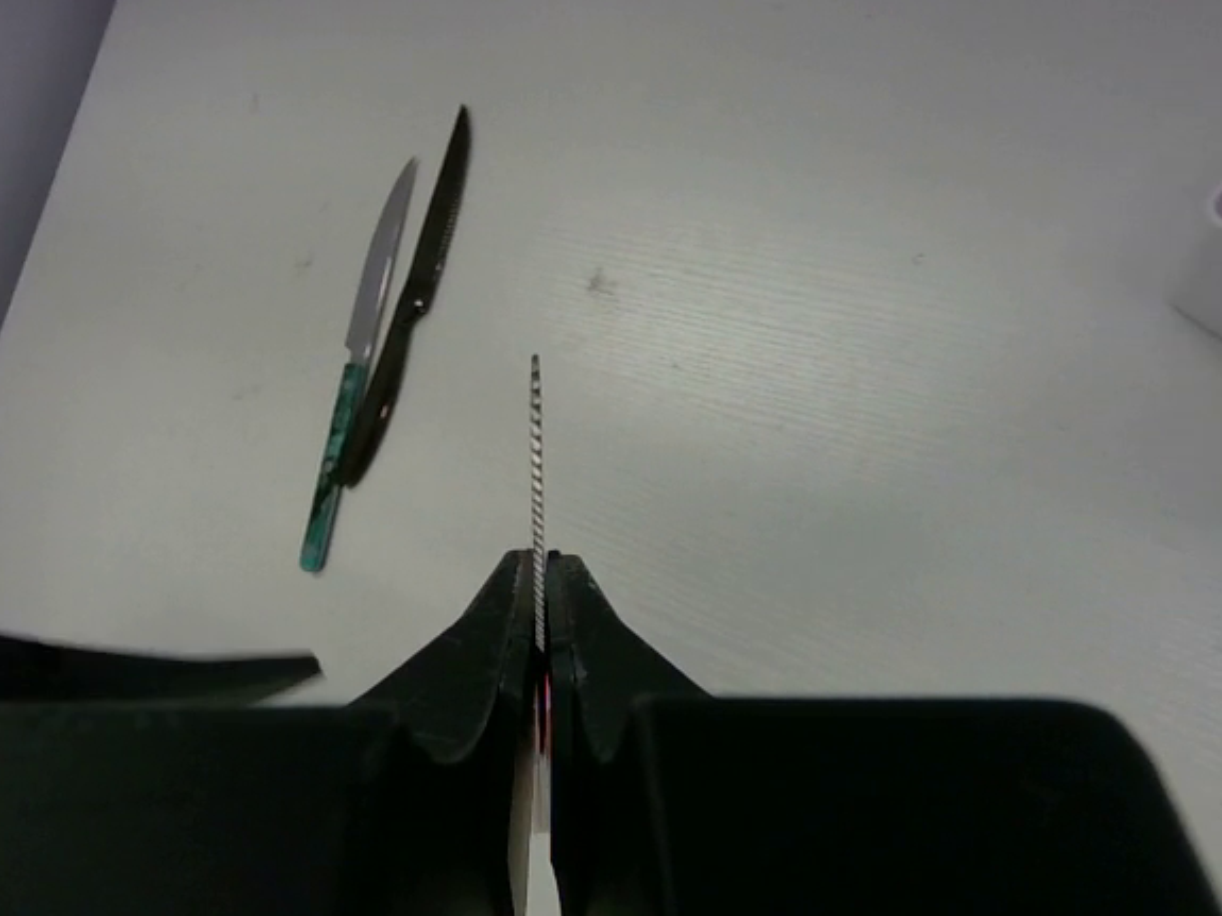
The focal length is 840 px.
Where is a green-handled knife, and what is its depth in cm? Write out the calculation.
Pixel: (366, 317)
Edge pixels: (307, 571), (399, 176)
Span in the image = √((399 - 307)² + (571 - 176)²) = 406 px
True span ≈ 22.4 cm
Depth = focal length × true span / span in the image = 840 × 22.4 / 406 = 46.3 cm
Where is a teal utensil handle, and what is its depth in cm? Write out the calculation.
Pixel: (351, 381)
Edge pixels: (310, 569), (356, 364)
Span in the image = √((356 - 310)² + (569 - 364)²) = 210 px
True span ≈ 11.3 cm
Depth = focal length × true span / span in the image = 840 × 11.3 / 210 = 45.2 cm
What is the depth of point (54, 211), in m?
0.621
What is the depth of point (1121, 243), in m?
0.305
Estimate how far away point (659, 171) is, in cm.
39.6
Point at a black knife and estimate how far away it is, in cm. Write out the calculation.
Pixel: (436, 232)
Edge pixels: (349, 486), (471, 132)
Span in the image = √((471 - 349)² + (486 - 132)²) = 374 px
True span ≈ 20.1 cm
Depth = focal length × true span / span in the image = 840 × 20.1 / 374 = 45.1 cm
